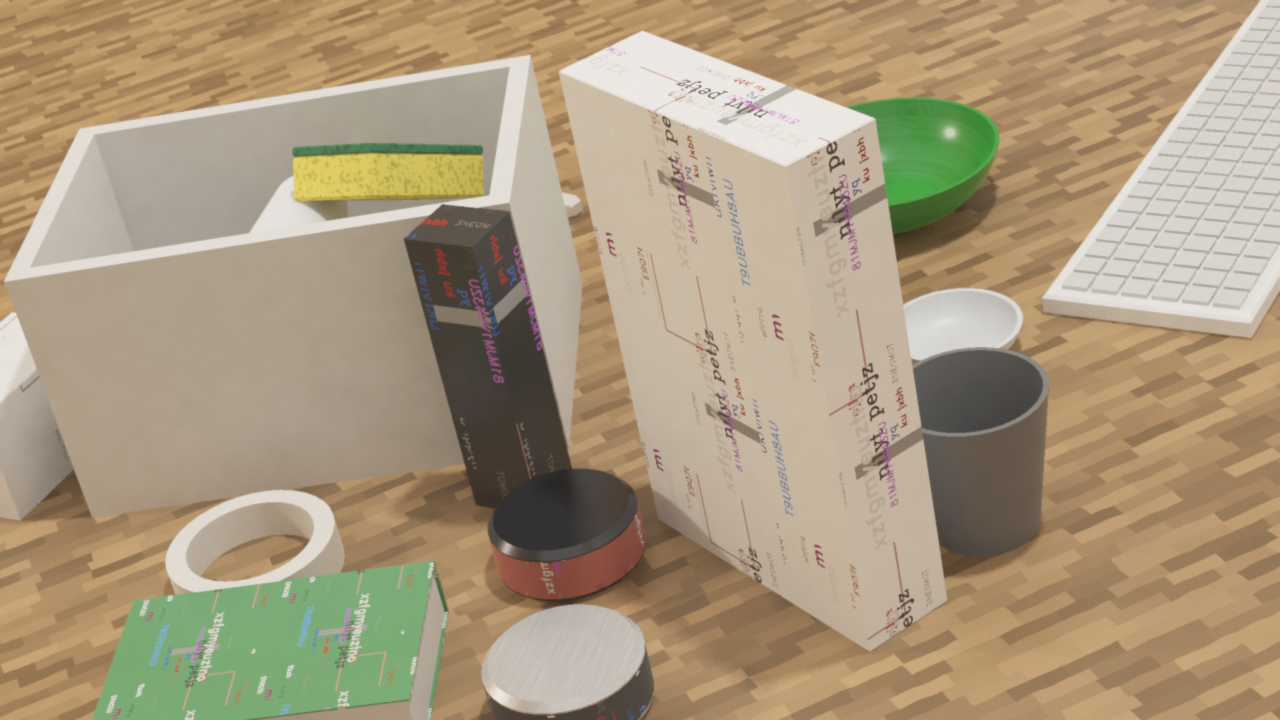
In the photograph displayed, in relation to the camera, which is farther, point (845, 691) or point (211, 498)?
point (211, 498)

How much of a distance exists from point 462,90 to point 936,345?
342 millimetres

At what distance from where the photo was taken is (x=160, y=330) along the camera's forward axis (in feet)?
4.606

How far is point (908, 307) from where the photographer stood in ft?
4.819

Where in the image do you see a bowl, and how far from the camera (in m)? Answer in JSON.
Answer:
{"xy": [960, 321], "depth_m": 1.471}

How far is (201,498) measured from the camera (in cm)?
146.7

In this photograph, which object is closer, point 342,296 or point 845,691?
point 845,691

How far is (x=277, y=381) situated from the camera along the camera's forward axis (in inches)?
55.94

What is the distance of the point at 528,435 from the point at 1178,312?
0.394 meters

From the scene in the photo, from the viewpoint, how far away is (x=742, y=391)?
1.211 meters

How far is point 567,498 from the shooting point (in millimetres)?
1334

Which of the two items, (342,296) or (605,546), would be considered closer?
(605,546)

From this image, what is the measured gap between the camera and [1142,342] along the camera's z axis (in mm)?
1424

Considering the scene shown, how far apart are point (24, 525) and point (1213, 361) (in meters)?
0.727

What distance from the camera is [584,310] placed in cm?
158.0

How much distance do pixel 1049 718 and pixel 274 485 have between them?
527mm

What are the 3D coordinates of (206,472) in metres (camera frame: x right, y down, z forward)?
(-0.264, 0.068, 1.456)

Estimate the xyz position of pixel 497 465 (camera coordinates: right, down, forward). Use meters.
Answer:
(-0.082, 0.061, 1.379)
